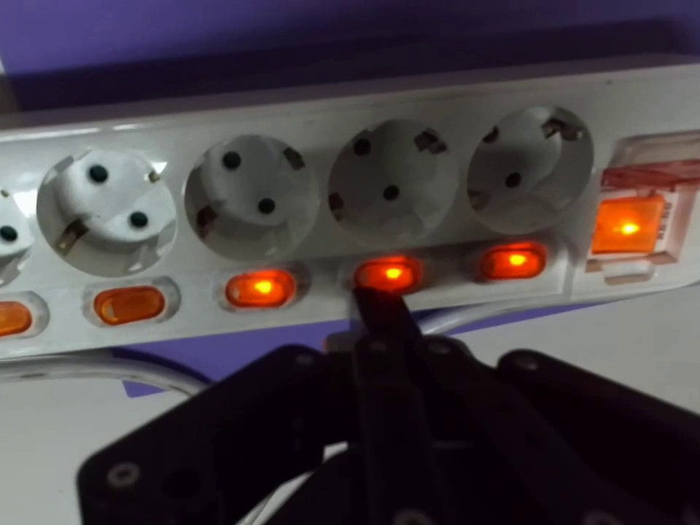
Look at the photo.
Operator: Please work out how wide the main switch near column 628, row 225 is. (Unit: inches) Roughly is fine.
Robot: I'd estimate 1 inch.
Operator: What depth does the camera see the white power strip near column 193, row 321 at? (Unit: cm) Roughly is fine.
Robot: Roughly 18 centimeters from the viewpoint.
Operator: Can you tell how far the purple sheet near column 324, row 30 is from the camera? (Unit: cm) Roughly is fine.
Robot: Depth: 18 centimeters.
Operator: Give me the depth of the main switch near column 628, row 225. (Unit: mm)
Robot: Somewhere near 175 millimeters.
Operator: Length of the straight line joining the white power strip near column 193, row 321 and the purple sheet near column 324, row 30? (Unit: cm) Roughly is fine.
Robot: Best guess: 10 centimeters.
